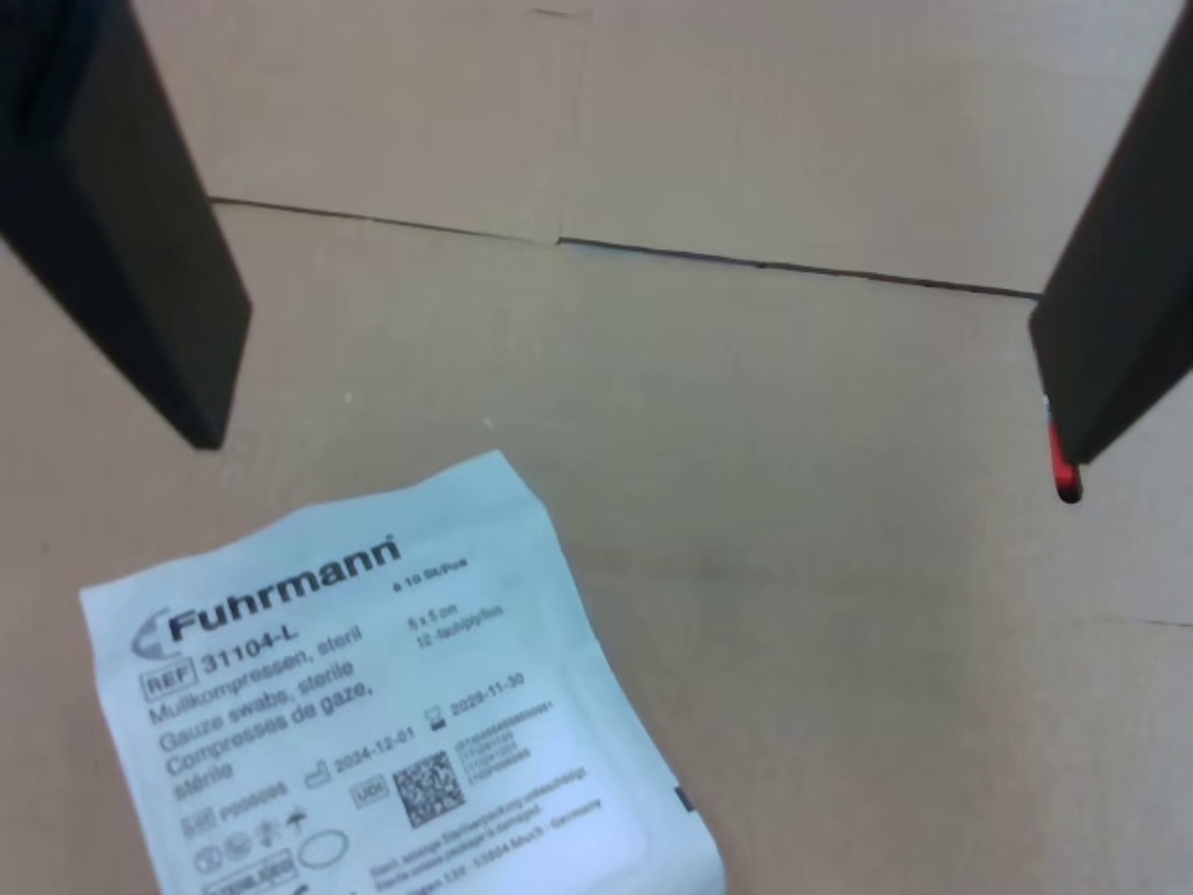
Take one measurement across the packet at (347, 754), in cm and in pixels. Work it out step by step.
Physical size ~ 7.0 cm
Edge pixels: (139, 821), (610, 670)
Apparent size = sqrt((610 - 139)**2 + (821 - 670)**2) = 495 px
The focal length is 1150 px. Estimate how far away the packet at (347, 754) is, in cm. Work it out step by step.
Distance = focal length * physical size / apparent size = 1150 * 7.0 / 495 = 16.3 cm
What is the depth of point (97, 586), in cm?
18.6
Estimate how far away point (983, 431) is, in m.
0.240
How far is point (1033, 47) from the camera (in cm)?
30.3
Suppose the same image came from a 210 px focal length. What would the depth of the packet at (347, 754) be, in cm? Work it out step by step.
Distance = focal length * physical size / apparent size = 210 * 7.0 / 495 = 3.0 cm
